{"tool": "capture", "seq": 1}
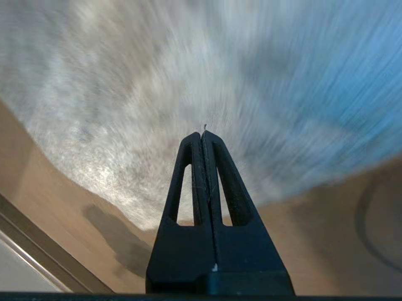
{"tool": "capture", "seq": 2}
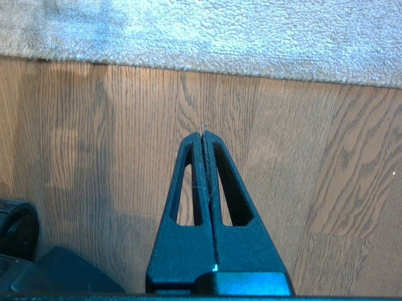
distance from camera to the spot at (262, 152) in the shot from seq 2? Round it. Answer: The depth is 47 centimetres.
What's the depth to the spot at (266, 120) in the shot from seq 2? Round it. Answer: Somewhere near 45 centimetres.
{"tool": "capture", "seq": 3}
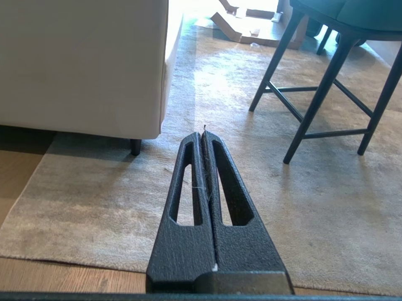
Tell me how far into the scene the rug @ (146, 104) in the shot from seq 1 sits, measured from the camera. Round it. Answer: Its depth is about 21 centimetres.
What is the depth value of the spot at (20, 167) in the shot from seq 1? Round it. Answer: 44 centimetres from the camera.
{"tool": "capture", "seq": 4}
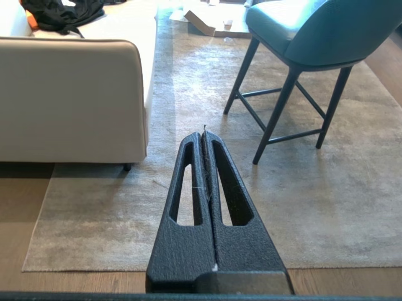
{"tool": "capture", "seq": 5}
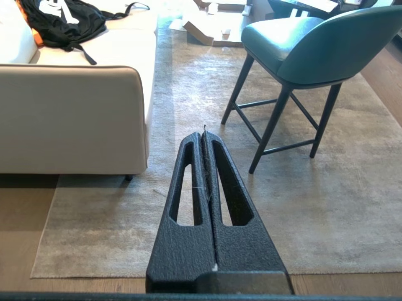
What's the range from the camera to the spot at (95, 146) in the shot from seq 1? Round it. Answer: 27 centimetres.
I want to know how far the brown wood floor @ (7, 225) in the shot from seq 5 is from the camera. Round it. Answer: 109 centimetres, roughly.
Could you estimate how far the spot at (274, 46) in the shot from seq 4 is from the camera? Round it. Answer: Maybe 102 centimetres.
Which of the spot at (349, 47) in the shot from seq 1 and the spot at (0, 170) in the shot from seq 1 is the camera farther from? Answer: The spot at (0, 170) in the shot from seq 1 is farther.
